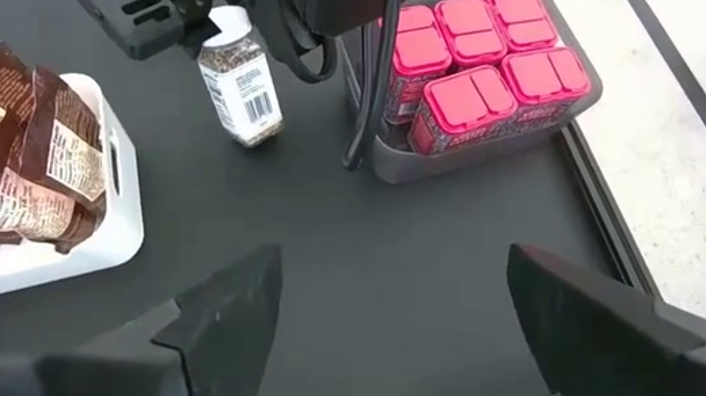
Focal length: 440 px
**Relative to the gripper, is the white-capped jar on the left?**
Yes

**To center the white cap on the gripper's axis, what sideways and vertical motion is required?**
10.0 centimeters to the left, 5.8 centimeters up

**How far forward of the tool tip is the white-capped jar, along the tool axis?**
24.1 centimeters

**how far do I still have to push forward to be even with the white cap**
24.1 centimeters

